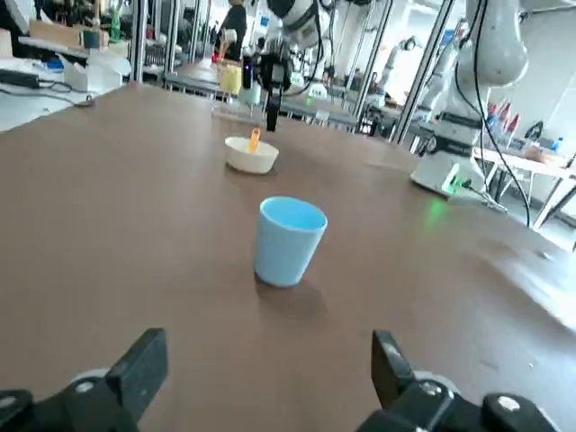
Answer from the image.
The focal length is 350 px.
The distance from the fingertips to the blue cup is 22 cm.
